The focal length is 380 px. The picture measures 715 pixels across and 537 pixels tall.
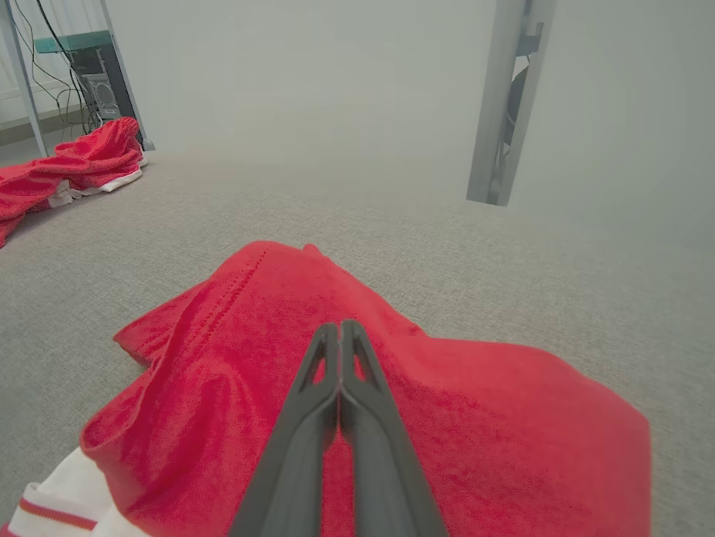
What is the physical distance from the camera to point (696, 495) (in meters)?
0.14

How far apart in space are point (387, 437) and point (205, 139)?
1.06 meters

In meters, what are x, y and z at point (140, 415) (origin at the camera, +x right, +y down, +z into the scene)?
(-0.079, 0.053, 0.129)

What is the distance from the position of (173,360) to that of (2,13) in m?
1.87

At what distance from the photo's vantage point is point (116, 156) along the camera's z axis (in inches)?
18.14

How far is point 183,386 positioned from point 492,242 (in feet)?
0.80

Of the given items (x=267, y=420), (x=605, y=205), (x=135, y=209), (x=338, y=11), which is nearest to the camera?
(x=267, y=420)

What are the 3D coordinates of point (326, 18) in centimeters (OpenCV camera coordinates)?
(-5.5, -42.2, 67.3)

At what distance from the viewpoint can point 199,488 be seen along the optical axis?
12.1cm

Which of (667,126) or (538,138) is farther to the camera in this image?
(538,138)

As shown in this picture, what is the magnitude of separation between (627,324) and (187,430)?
230 millimetres

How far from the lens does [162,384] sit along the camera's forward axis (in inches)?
5.59

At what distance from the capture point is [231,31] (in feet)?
2.57

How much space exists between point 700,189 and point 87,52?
175.7 centimetres

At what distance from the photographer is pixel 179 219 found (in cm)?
33.8

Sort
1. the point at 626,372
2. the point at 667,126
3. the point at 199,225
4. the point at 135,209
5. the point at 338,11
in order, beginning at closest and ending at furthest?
1. the point at 626,372
2. the point at 199,225
3. the point at 135,209
4. the point at 667,126
5. the point at 338,11

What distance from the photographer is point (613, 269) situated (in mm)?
269

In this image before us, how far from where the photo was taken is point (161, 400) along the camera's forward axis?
0.14 metres

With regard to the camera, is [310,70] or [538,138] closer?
[538,138]

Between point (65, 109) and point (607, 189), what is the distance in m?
2.24

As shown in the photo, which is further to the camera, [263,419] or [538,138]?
[538,138]

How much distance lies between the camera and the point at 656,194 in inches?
21.64

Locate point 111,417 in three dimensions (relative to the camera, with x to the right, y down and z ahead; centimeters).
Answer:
(-9.4, 5.6, 13.4)
